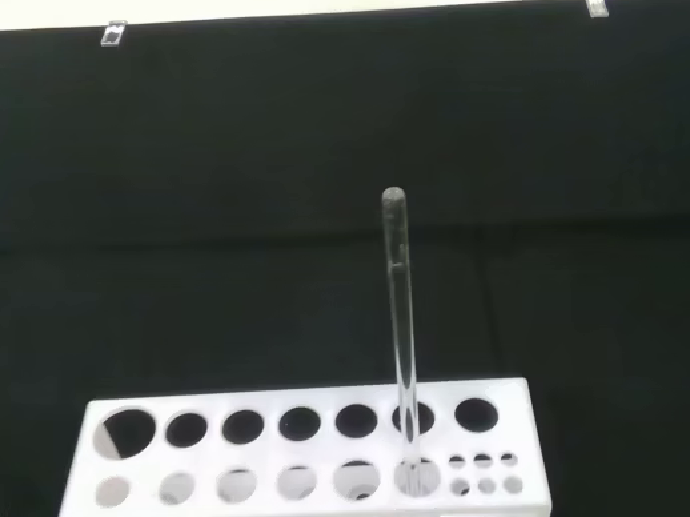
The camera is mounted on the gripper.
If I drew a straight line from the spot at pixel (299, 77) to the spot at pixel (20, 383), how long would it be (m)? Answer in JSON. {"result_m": 0.392}
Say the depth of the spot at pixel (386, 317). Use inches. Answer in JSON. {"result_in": 22.4}
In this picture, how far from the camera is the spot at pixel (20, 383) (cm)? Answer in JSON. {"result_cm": 54.9}
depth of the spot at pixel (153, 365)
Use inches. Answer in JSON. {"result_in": 21.7}
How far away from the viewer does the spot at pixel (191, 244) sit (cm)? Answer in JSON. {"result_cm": 63.4}
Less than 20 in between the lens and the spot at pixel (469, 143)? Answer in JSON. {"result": false}
